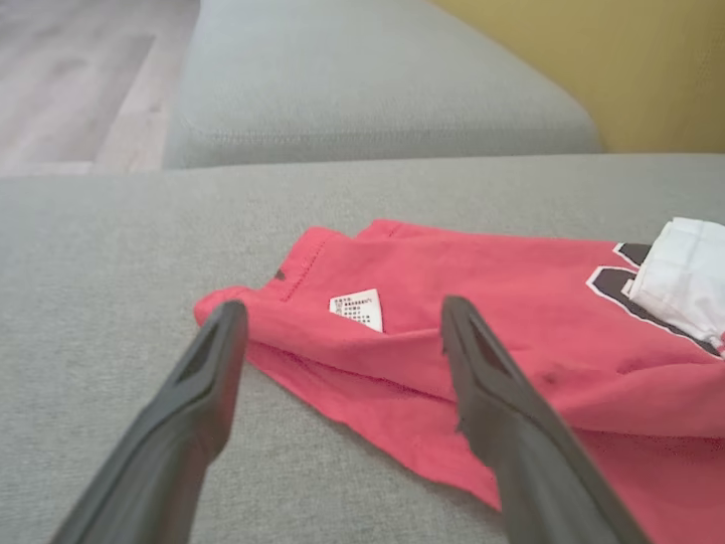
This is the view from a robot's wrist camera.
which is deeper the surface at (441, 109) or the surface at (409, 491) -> surface at (441, 109)
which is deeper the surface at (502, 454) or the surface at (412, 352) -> surface at (412, 352)
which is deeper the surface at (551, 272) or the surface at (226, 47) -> surface at (226, 47)
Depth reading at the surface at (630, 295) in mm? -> 257
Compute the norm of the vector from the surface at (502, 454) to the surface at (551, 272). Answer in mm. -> 213
